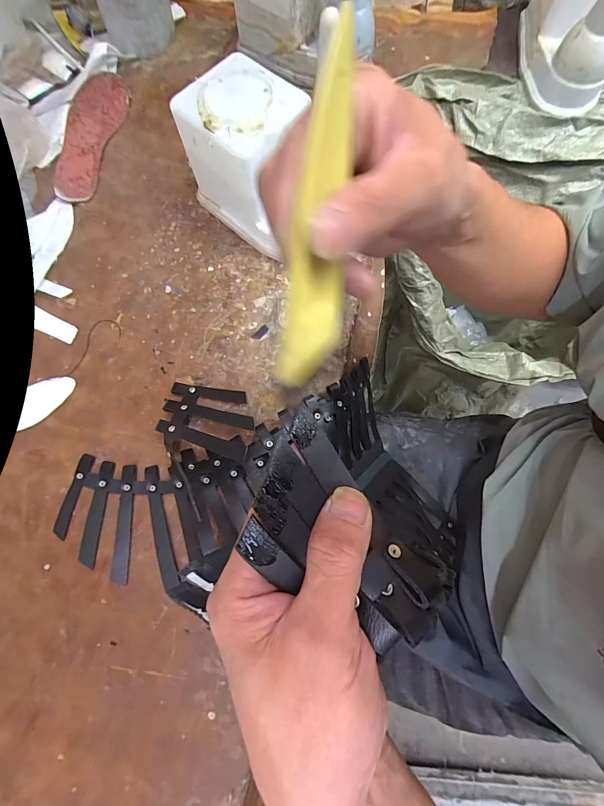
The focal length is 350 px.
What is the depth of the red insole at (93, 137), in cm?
48.4
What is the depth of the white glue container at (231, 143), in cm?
38.8
